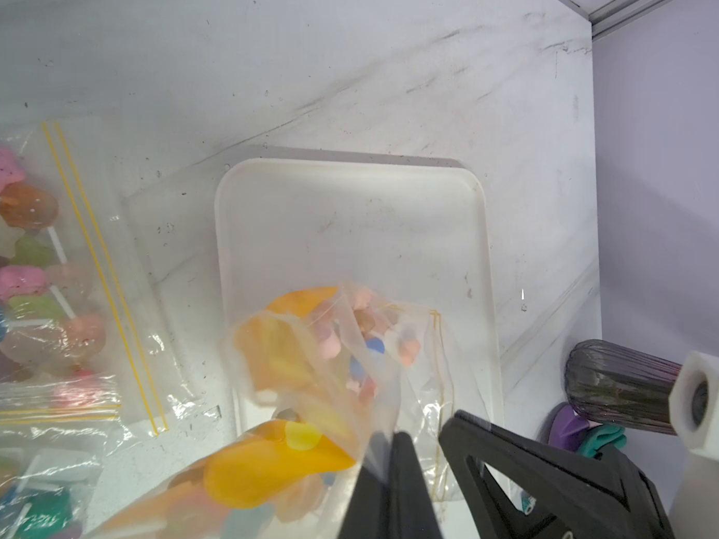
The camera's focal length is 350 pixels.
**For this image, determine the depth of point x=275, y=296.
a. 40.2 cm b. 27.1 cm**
b. 27.1 cm

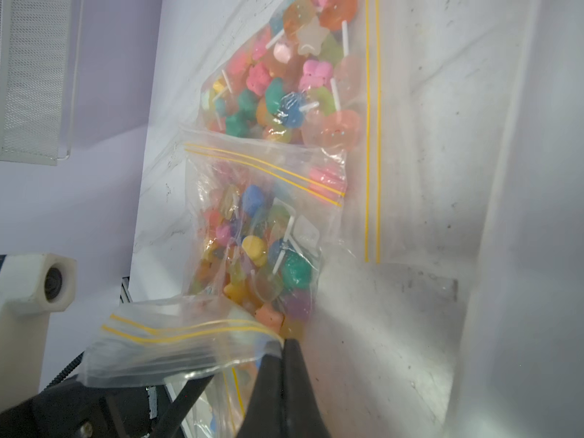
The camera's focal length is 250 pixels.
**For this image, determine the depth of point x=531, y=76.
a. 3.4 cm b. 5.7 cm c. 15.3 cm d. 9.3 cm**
d. 9.3 cm

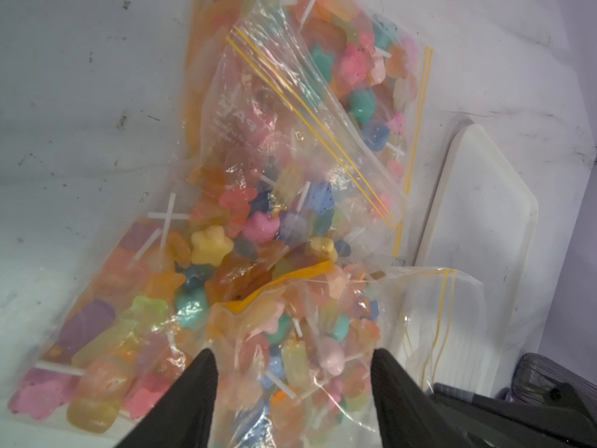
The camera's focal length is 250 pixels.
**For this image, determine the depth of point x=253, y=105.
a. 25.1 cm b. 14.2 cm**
b. 14.2 cm

